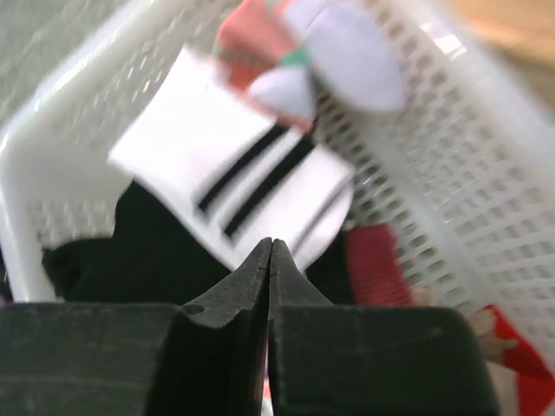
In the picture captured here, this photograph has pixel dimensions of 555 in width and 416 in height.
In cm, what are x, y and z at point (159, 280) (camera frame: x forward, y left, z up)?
(18.3, 6.7, -4.0)

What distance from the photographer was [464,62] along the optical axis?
13.4cm

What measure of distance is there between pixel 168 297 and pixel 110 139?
136 mm

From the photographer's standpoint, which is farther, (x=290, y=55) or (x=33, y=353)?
(x=290, y=55)

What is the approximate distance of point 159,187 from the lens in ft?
0.59

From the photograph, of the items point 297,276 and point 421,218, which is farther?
point 421,218

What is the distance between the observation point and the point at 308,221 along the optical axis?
175 mm

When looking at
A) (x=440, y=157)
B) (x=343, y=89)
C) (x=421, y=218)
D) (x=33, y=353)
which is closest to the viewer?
(x=33, y=353)

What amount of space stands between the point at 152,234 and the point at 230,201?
53 millimetres

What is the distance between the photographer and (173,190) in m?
0.18

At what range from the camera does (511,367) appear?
18.0cm

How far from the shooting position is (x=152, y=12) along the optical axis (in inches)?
7.69

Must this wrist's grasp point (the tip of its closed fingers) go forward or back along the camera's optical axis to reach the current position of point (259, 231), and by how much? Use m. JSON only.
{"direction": "forward", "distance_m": 0.024}

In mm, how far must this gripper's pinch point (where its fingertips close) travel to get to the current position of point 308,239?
33

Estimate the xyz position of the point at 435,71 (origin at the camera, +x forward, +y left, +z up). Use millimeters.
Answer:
(147, -66, 58)

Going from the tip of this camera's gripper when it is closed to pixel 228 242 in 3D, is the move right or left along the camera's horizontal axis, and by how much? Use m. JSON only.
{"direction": "left", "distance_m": 0.023}

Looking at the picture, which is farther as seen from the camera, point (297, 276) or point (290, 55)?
point (290, 55)

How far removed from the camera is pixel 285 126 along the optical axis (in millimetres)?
193

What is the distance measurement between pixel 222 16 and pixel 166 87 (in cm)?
5.8

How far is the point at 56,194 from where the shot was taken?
23.7cm

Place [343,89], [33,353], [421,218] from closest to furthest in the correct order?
[33,353]
[343,89]
[421,218]

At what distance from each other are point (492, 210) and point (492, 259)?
37 millimetres

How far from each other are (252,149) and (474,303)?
0.533ft

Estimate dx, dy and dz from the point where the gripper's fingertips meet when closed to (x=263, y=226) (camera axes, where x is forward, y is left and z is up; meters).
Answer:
(0.025, 0.005, 0.008)

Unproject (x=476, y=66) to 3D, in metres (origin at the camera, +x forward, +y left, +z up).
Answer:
(0.131, -0.075, 0.055)

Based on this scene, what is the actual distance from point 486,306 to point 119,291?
8.30 inches

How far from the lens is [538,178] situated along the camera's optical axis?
124 mm
